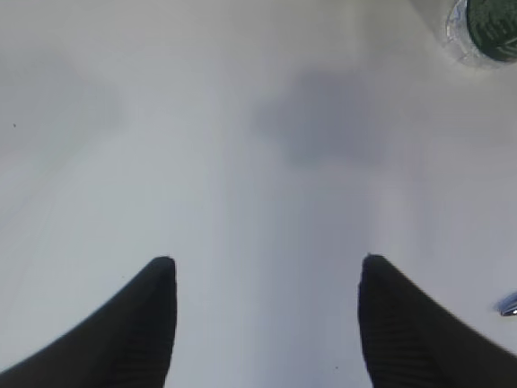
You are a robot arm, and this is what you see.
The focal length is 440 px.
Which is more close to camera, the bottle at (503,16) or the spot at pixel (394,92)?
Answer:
The bottle at (503,16).
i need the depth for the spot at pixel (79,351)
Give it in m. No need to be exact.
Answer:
Approx. 0.08 m.
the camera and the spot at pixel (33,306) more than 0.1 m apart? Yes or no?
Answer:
Yes.
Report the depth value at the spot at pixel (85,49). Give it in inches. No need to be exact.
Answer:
Approx. 11 in.
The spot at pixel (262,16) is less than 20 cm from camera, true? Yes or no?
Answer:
No.
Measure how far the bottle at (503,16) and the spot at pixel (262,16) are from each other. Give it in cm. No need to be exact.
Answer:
Approx. 15 cm.
